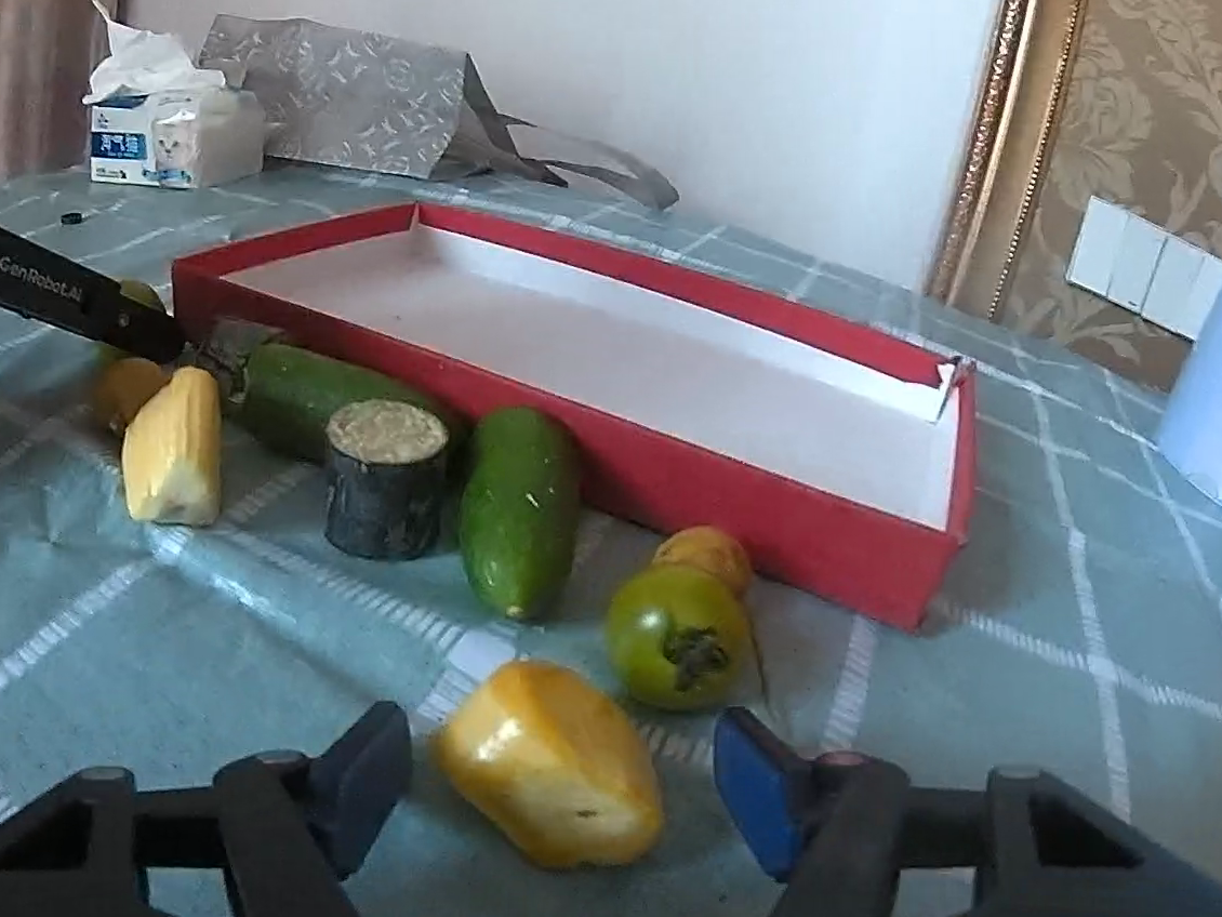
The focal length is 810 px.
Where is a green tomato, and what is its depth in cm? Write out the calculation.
Position in the image: (676, 633)
Edge pixels: (609, 606), (741, 668)
Span in the image = sqrt((741 - 609)^2 + (668 - 606)^2) = 146 px
Actual span: about 3.3 cm
Depth = focal length * actual span / span in the image = 810 * 3.3 / 146 = 18.3 cm
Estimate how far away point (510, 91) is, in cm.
85.2
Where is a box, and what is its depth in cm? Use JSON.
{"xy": [808, 433], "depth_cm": 33.2}
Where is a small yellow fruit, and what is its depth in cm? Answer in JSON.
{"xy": [130, 384], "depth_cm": 23.5}
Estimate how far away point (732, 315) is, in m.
0.392
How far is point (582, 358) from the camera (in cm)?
35.5
